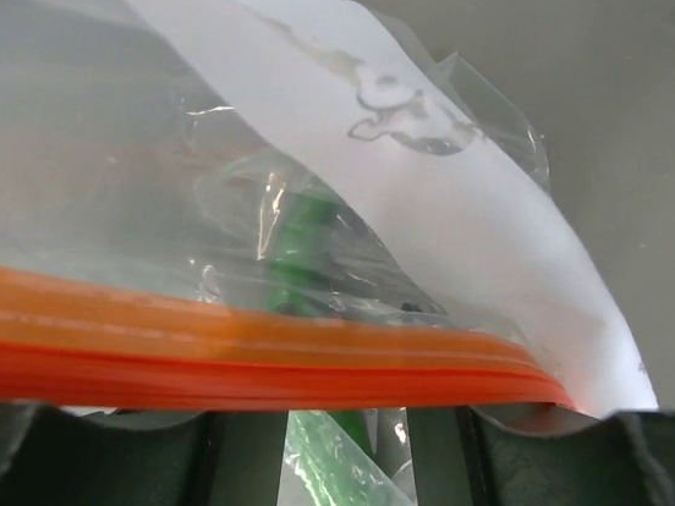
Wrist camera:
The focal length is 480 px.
Comparing the spot at column 449, row 336 and the spot at column 148, row 67, the more distant object is the spot at column 148, row 67.
Looking through the camera, the spot at column 142, row 98 is about 19.3cm away.
The depth at the spot at column 350, row 289 is 18.9cm.
The spot at column 500, row 149 and the spot at column 350, row 289 are 7.9cm apart.
From where the picture was taken, the spot at column 506, row 278 is about 17.7cm away.
The distance separating the spot at column 449, row 336 and the spot at column 142, row 98 is roughly 15.8cm.
Relative to the camera, the spot at column 500, row 149 sits at a depth of 17.8cm.
